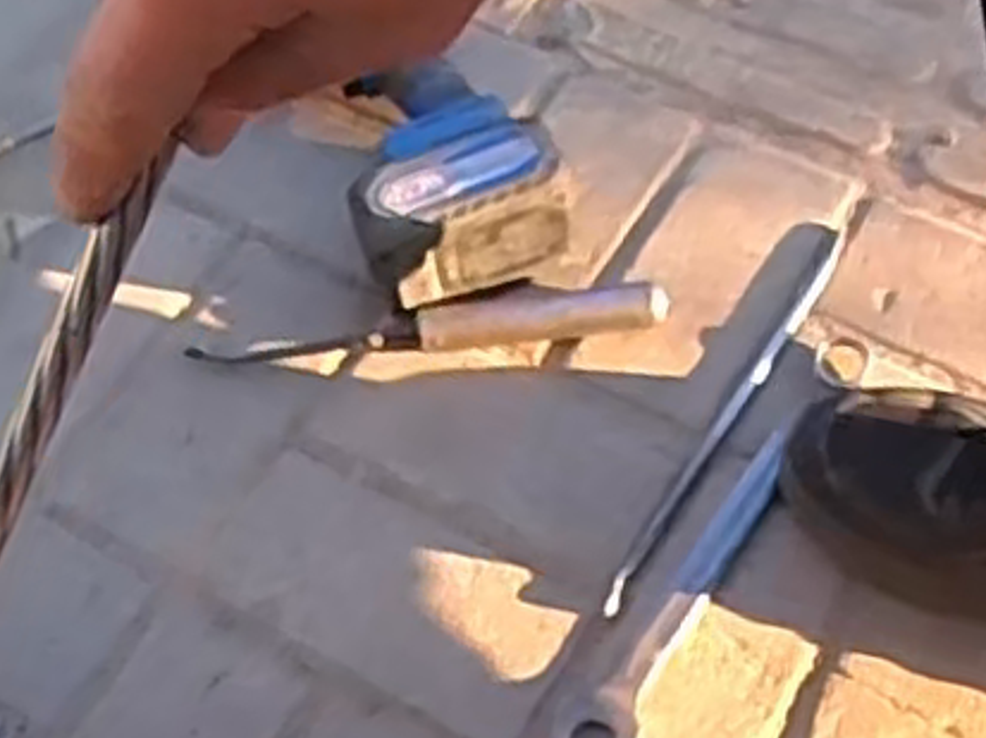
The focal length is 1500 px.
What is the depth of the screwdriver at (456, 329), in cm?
80.2
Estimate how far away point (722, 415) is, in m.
0.782
